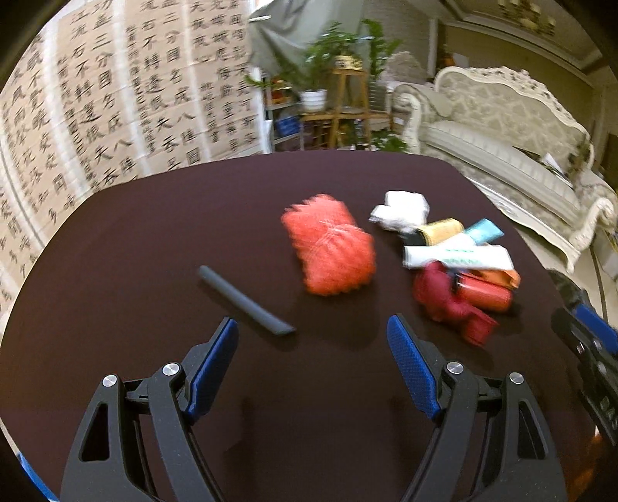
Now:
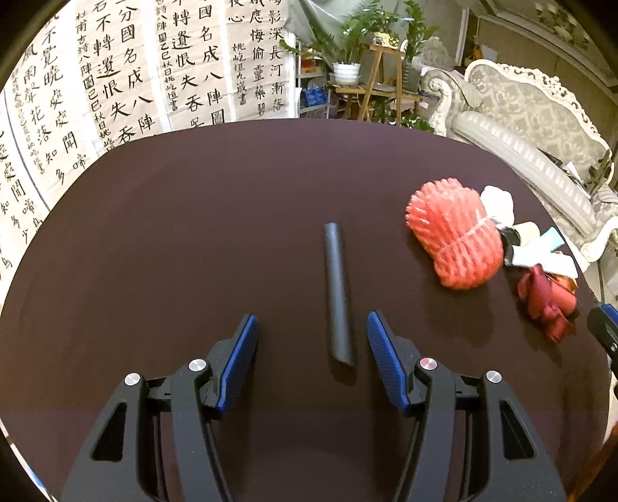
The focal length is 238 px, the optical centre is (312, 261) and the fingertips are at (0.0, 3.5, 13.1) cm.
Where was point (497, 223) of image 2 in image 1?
[404, 226]
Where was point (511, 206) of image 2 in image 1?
[423, 207]
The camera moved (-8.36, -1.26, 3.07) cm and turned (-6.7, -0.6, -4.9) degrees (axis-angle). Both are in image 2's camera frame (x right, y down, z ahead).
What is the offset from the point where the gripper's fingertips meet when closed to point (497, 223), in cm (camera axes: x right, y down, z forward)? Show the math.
Match in image 1: (404, 226)
Lens distortion: too large to triangulate
Depth by eye ~ 16.6 cm
Right of the camera ~ 16.9 cm
Down from the camera ~ -3.5 cm
Offset = (right, down, depth) - fingertips = (16.9, -3.5, 16.6) - (0.0, 3.5, 13.1) = (16.9, -7.0, 3.5) cm
Between the fingers? no
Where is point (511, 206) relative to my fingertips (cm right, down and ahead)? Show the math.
Match in image 1: (423, 207)
Lens distortion: too large to triangulate
Depth by eye ~ 16.5 cm
Right of the camera ~ 19.2 cm
Down from the camera ~ -5.2 cm
Offset = (right, down, depth) - fingertips = (19.2, -5.2, 16.5) - (0.0, 3.5, 13.1) = (19.2, -8.7, 3.4) cm
Between the fingers? no
